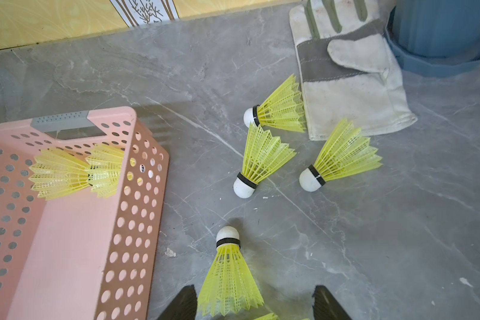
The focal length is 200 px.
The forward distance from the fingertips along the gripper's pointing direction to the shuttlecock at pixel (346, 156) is 135 millimeters.
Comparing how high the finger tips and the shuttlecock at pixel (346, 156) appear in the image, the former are lower.
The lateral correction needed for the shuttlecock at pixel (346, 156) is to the right.
